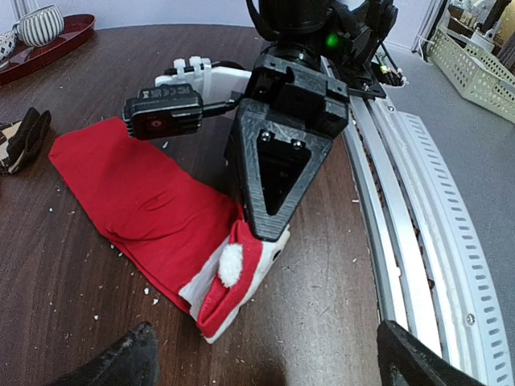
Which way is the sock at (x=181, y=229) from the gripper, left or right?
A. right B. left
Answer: B
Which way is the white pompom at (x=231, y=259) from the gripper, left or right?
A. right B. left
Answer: B
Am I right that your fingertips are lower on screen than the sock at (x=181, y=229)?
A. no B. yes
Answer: B
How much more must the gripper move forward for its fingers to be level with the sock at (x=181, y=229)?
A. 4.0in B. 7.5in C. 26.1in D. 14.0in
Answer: A
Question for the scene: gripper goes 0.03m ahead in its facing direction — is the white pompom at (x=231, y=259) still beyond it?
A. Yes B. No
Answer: A
